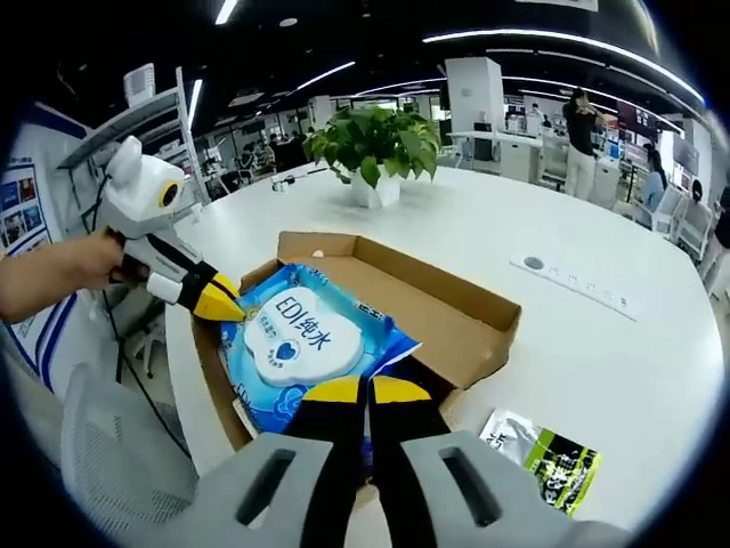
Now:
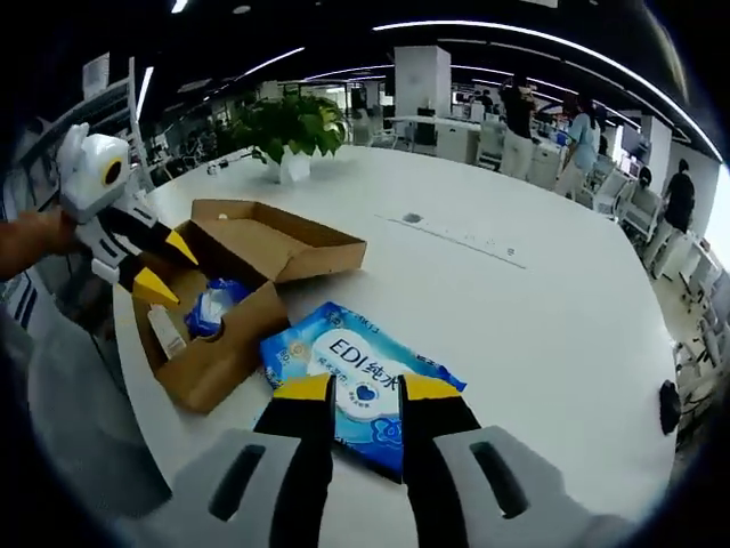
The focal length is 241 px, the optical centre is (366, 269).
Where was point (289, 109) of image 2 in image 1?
[378, 124]
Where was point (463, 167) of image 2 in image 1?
[550, 193]
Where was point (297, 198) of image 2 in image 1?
[389, 227]
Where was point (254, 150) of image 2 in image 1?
[333, 167]
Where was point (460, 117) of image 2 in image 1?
[516, 131]
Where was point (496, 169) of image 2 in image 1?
[559, 188]
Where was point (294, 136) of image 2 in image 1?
[387, 155]
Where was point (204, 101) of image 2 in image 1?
[257, 115]
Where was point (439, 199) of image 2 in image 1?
[548, 236]
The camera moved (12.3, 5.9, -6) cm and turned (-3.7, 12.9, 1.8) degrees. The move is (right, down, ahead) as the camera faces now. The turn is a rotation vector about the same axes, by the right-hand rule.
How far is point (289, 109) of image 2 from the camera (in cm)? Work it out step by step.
Same point in image 1: (378, 124)
Lens distortion: too large to triangulate
Depth ≈ 52.6 cm
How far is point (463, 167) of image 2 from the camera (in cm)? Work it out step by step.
Same point in image 1: (550, 193)
Lens distortion: too large to triangulate
Depth ≈ 81.4 cm
